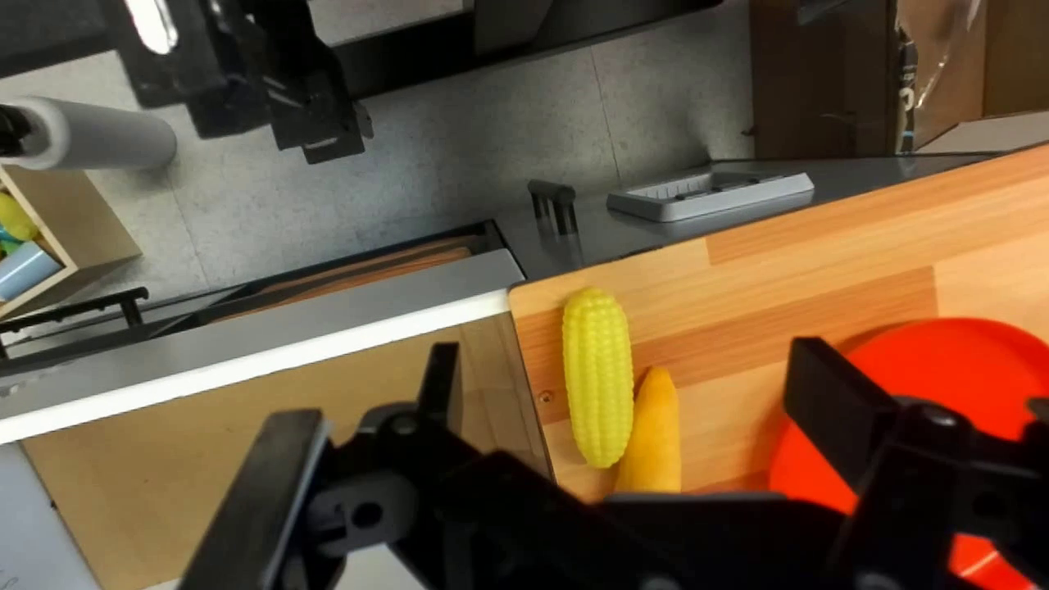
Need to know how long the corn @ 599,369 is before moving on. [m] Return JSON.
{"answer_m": 0.090}
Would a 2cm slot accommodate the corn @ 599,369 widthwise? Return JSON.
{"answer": false}
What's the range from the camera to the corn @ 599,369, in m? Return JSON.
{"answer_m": 0.288}
